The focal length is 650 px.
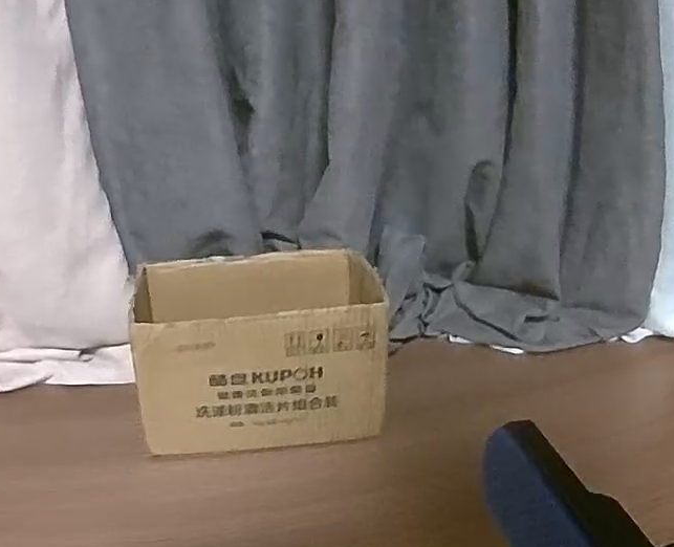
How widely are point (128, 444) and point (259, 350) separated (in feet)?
0.588

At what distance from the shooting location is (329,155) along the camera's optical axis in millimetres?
653

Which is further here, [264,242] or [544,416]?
[264,242]

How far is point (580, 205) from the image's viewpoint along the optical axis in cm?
75.3

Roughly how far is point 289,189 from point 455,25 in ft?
0.829

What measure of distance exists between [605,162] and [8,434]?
0.733 metres

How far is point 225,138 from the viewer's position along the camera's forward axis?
64.1 cm

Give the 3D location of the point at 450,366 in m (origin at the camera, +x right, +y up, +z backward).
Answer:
(0.136, -0.110, -0.757)

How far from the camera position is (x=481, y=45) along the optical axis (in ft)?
2.112

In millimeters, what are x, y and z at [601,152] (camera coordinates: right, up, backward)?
(316, 136, -709)

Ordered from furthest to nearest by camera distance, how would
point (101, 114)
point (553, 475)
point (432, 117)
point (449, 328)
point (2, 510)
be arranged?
point (449, 328), point (432, 117), point (101, 114), point (2, 510), point (553, 475)

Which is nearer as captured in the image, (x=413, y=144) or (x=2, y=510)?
(x=2, y=510)

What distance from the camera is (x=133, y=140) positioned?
65.2 cm

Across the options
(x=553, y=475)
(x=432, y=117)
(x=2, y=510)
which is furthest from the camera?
(x=432, y=117)

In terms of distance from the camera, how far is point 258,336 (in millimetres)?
553

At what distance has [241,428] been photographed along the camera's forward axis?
0.592 m

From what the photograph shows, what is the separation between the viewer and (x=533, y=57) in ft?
2.101

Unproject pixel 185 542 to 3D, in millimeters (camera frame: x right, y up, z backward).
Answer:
(-116, -222, -486)

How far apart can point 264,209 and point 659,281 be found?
0.507 metres

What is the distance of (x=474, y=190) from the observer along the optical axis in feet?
2.403

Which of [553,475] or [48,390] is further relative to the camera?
[48,390]

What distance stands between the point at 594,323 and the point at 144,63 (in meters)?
0.626

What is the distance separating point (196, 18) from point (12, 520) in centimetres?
50.0
